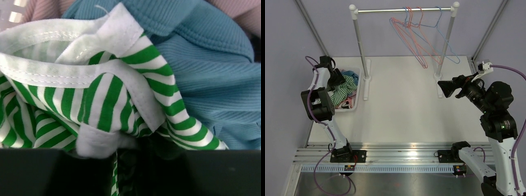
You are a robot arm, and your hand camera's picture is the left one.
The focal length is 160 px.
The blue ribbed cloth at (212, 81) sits 8.0 centimeters from the gripper's fingertips.
